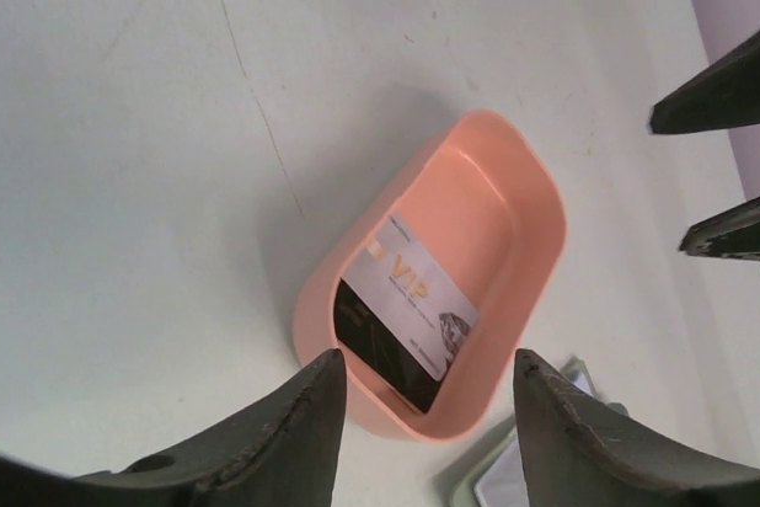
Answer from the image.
The left-right offset of the pale card marked VIP @ x=417, y=299 with respect to the end effector is 0.7 centimeters left.
For alignment with the dark card @ x=368, y=342, the direction of travel is left.
The tray @ x=501, y=209 sits 22.1 centimeters from the gripper's fingertips.
